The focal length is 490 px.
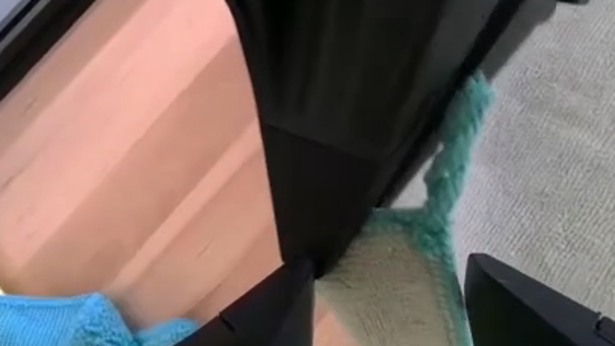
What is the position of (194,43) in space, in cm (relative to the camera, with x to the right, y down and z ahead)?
(-6.2, -7.2, 28.1)

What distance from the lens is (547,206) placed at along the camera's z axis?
193mm

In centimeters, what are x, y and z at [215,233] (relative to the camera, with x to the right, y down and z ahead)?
(-4.4, 2.9, 23.6)

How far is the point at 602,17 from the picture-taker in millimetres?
214

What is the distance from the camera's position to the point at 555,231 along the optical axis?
0.620 ft

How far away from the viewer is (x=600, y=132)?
0.197 metres

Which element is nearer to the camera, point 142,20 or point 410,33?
point 410,33

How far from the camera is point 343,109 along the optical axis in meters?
0.088

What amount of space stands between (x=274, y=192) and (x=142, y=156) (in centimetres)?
17.7

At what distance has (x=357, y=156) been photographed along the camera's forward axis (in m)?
0.090

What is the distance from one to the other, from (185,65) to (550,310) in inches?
9.55

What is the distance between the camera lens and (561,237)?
188 mm

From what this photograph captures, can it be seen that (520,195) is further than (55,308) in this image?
No

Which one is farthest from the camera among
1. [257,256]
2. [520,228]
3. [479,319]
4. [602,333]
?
[257,256]

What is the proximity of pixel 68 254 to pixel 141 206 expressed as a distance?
46mm

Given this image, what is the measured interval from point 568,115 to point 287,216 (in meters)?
0.155

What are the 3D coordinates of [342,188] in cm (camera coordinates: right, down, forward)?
(0.7, 0.3, 9.5)

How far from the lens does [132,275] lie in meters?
0.241

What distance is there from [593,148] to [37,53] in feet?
1.018

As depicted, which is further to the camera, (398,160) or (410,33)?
(398,160)

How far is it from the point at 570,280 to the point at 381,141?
0.457ft

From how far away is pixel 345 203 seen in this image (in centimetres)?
9.5

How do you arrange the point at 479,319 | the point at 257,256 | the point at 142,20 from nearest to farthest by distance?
the point at 479,319 < the point at 257,256 < the point at 142,20
